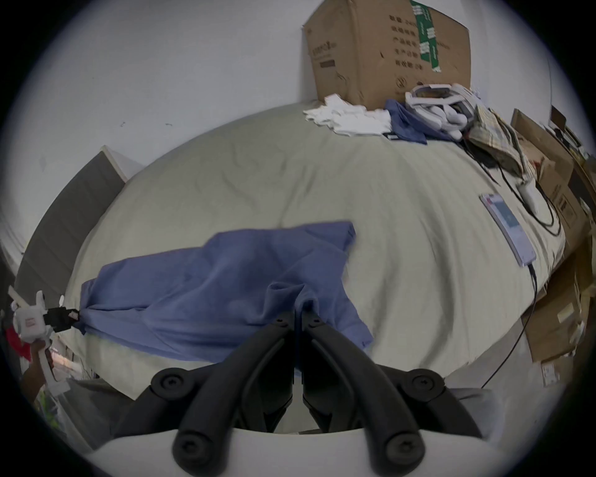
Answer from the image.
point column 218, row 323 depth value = 16 centimeters
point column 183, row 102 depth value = 69 centimeters
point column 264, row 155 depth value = 39 centimeters
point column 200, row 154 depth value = 54 centimeters
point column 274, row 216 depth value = 25 centimeters
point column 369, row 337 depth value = 13 centimeters
